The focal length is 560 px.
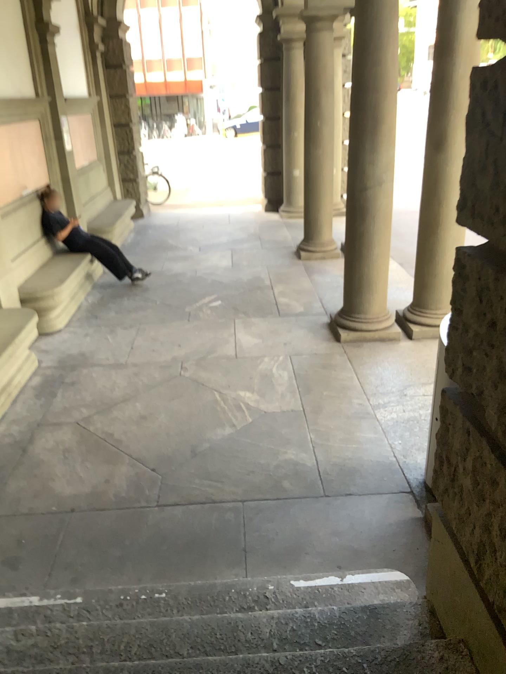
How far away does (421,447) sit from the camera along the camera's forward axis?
12.1 feet

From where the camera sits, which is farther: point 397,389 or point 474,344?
point 397,389

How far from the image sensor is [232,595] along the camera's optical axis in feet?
8.03

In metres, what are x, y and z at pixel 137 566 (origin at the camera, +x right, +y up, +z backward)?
(-0.58, -1.19, -2.84)

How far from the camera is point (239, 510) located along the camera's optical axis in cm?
321

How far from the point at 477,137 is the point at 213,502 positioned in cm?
246

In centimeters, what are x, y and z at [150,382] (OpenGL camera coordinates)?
(-85, -43, -469)

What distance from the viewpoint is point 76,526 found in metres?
3.15

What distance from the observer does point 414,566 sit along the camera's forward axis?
9.02 ft

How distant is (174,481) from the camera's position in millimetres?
3473

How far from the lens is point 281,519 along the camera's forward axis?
313 centimetres

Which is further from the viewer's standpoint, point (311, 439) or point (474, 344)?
point (311, 439)

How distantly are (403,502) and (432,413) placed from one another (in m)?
0.54

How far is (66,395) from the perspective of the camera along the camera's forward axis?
4.54 metres

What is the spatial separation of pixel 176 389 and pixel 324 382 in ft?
3.93

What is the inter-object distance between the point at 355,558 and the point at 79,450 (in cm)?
200

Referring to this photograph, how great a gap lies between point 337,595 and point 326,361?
2.66m

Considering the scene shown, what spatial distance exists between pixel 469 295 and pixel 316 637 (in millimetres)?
1365

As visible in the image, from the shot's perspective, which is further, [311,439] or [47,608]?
[311,439]

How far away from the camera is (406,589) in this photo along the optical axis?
2463mm

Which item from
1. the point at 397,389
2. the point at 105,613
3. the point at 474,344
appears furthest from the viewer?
the point at 397,389

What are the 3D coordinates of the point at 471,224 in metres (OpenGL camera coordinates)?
(0.64, 0.31, -1.64)

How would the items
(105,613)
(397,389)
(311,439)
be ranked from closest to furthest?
(105,613)
(311,439)
(397,389)
